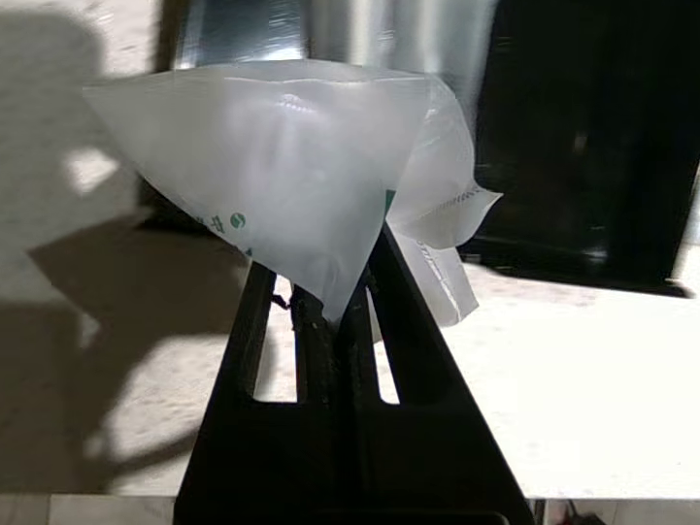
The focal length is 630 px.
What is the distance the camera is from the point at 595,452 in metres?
0.325

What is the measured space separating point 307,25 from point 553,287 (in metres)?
0.162

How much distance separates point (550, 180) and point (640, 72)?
60 mm

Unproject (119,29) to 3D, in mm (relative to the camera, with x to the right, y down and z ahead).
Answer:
(-86, -87, 224)

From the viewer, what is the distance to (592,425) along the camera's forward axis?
1.056ft

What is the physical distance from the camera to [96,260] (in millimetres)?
236

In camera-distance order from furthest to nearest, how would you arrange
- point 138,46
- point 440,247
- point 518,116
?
point 518,116 > point 138,46 > point 440,247

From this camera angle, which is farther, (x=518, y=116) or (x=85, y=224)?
(x=518, y=116)

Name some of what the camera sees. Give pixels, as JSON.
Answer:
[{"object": "short translucent white pouch", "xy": [278, 163]}]

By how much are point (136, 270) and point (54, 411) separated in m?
0.066

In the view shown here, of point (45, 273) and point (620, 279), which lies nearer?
point (45, 273)

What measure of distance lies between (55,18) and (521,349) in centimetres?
24.2

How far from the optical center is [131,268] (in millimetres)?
241

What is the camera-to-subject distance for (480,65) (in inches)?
10.64

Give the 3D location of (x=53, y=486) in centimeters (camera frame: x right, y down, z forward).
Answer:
(-12.0, 9.1, 24.7)

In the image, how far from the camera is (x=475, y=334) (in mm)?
297

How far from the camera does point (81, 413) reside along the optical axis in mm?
245

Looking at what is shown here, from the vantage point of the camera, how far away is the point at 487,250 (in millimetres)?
280
